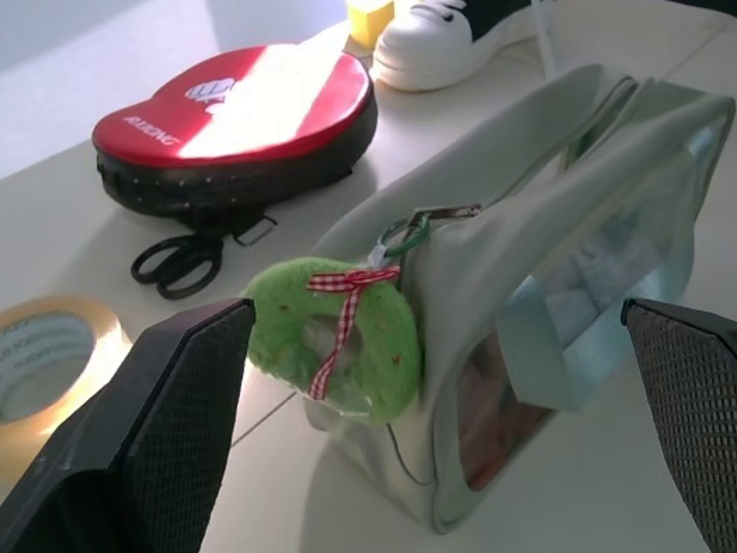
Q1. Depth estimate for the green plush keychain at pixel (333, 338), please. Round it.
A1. About 20 centimeters.

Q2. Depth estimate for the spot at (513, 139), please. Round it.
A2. About 28 centimeters.

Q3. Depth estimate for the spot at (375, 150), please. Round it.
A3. About 55 centimeters.

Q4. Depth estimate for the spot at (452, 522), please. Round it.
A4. About 28 centimeters.

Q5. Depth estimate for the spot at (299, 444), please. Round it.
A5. About 32 centimeters.

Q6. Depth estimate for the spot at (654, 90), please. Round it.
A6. About 29 centimeters.

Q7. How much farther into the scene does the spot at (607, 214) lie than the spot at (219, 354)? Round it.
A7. About 14 centimeters.

